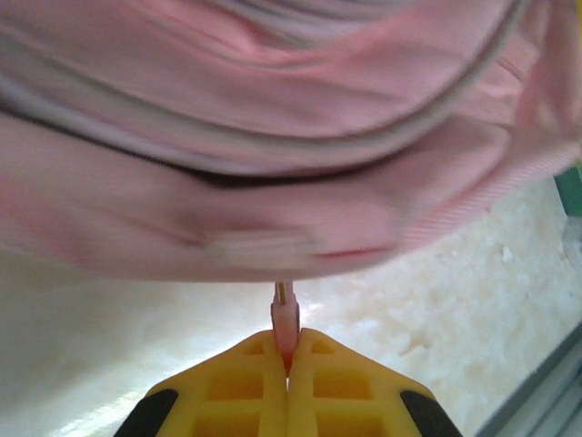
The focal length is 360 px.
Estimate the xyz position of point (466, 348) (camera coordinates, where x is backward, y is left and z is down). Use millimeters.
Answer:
(-227, -116, 81)

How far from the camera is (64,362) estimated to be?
11.0 centimetres

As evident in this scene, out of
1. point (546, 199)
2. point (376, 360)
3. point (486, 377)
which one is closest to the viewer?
point (376, 360)

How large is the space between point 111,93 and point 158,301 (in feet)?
0.229

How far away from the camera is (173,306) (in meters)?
0.129

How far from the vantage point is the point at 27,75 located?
3.80 inches

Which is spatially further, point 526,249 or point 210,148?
point 526,249

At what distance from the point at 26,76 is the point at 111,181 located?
0.114ft

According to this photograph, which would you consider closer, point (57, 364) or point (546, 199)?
point (57, 364)

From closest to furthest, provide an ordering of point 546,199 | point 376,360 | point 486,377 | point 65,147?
point 65,147
point 376,360
point 486,377
point 546,199

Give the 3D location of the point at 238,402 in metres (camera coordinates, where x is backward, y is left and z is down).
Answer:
(-0.060, 0.008, 0.031)

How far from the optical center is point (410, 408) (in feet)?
0.194

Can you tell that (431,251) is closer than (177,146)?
No

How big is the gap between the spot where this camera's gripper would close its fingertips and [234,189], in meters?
0.059

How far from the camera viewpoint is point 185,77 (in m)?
0.114

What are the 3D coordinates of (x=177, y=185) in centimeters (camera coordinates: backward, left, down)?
(-11.7, 3.5, -1.2)

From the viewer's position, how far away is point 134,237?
0.109 metres

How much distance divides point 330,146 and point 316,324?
0.080m

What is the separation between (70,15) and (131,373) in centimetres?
11.2

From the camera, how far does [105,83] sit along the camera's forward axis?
10.4 cm

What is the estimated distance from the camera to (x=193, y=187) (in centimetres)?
12.0

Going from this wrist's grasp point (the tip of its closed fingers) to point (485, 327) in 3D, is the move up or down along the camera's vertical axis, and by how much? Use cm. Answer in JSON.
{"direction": "down", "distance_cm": 3.7}

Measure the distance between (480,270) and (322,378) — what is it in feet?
0.670

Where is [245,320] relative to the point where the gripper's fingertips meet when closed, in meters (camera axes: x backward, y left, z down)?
(-0.050, 0.017, 0.006)

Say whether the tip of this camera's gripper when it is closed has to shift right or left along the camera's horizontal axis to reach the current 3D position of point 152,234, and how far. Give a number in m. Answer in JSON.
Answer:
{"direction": "left", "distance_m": 0.042}

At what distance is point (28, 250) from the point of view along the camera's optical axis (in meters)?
0.103
